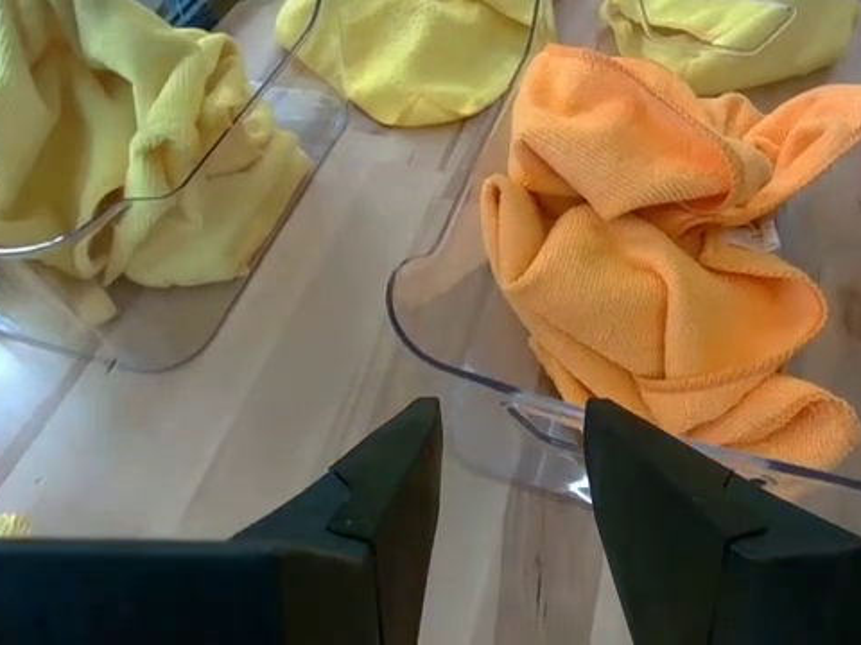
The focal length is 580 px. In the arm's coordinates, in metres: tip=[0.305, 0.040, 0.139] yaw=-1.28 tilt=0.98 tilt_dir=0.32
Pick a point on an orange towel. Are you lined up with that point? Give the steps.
Orange towel: at (668, 314)
Where the gripper would land, going straight down: (512, 599)
Gap right in the picture ≈ 0.065 m
Gap up in the picture ≈ 0.093 m
Picture right, in the arm's axes = (cos(yaw), sin(yaw)) = (cos(-1.28), sin(-1.28)) = (0.287, -0.958)
Picture up, in the arm's axes = (-sin(yaw), cos(yaw)) = (0.958, 0.287)
Move = gap right × picture right + gap up × picture up = 0.065 × (0.287, -0.958) + 0.093 × (0.958, 0.287) = (0.108, -0.036) m
Target = tip + move = (0.305, 0.040) + (0.108, -0.036) = (0.413, 0.004) m
Distance to move = √(0.108² + (-0.036)²) = 0.114 m
Lined up (within 0.02 m)? 0.114 ≥ 0.02, so no
